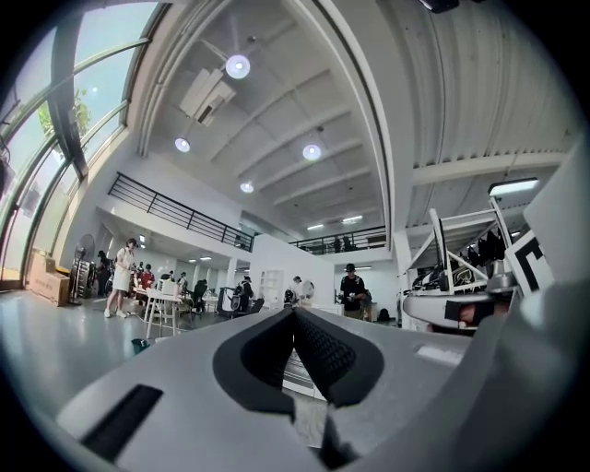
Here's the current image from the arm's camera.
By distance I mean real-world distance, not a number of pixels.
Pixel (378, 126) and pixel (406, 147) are 0.4m apart.
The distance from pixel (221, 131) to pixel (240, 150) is 1.0m.
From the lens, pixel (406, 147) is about 1.0m away.
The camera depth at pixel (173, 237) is 3.8m.
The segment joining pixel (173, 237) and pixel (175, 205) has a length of 1.2m.
